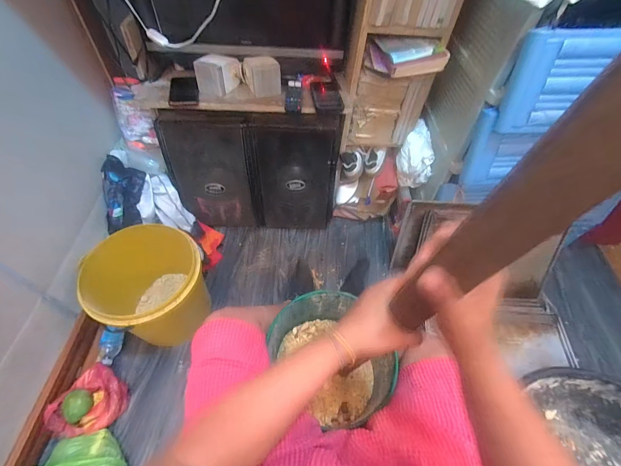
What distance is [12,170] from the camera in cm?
66.0

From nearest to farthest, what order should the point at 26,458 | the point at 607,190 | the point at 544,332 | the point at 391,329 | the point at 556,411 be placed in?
the point at 607,190
the point at 391,329
the point at 26,458
the point at 556,411
the point at 544,332

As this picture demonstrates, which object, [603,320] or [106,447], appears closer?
[106,447]

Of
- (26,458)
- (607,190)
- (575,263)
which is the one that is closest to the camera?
(607,190)

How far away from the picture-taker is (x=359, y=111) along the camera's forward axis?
0.890m

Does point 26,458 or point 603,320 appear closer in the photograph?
point 26,458

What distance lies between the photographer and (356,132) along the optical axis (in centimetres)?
94.7

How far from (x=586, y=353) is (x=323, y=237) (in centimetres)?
96.2

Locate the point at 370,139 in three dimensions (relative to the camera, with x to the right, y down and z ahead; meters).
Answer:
(0.206, -0.319, 0.976)

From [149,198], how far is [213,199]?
0.677 feet

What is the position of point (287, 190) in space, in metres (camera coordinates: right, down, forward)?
(-0.085, -0.156, 1.060)

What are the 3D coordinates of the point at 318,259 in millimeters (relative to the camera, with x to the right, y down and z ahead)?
(31, 106, 1135)

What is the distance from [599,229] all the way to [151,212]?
1.814 m

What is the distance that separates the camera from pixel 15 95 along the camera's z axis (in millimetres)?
663

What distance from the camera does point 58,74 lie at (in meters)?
0.758

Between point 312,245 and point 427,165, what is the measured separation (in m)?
0.514

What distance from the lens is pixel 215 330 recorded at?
56.7 cm

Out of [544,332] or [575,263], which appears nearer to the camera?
[544,332]

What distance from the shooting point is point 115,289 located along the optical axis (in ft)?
2.425

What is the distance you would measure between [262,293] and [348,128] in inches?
25.38

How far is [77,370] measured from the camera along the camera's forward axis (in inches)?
33.62

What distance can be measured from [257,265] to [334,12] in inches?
33.46

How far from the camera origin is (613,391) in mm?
739
